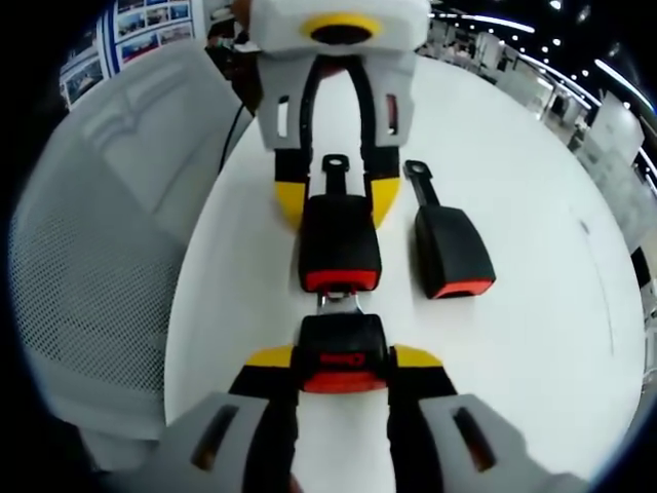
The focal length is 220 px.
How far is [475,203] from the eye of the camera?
0.20 meters

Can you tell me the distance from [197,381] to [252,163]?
219 mm

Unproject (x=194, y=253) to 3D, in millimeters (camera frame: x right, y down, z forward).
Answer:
(-121, 1, 159)

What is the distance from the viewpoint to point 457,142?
0.26 metres

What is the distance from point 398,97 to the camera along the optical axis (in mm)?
101

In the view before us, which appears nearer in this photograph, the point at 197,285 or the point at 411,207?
the point at 197,285

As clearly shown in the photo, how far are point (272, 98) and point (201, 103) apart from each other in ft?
0.82

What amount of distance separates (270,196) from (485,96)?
2.962 feet

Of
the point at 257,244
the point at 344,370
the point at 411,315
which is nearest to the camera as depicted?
the point at 344,370

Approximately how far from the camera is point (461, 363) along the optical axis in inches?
4.69

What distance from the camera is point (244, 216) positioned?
0.18 meters

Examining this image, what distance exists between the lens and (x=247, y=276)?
0.15 m

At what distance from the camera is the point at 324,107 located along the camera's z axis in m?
0.30

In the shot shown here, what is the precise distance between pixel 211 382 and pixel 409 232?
18.9cm

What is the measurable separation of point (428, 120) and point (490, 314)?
31.5cm

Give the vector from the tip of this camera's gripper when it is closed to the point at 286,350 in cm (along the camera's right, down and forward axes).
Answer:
(-2.7, -1.4, -3.0)

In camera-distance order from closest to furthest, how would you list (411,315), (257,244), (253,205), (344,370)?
(344,370)
(411,315)
(257,244)
(253,205)

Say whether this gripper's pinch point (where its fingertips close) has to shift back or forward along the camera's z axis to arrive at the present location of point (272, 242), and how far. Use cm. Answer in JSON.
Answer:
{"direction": "forward", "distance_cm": 4.0}

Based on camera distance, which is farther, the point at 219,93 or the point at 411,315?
the point at 219,93

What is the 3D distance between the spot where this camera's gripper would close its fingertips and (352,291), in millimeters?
39

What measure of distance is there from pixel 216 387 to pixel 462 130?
1.521 feet

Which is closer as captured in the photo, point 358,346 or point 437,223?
point 358,346

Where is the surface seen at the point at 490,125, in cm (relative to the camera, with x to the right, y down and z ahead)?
(34.7, -28.3, 33.2)

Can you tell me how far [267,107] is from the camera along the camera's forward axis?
0.10m

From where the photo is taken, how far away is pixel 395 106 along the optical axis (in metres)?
0.11

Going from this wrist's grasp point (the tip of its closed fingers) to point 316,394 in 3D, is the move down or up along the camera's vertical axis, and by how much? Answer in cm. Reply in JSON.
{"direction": "down", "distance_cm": 2.5}

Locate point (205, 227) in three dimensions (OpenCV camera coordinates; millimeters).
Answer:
(-118, -22, 173)
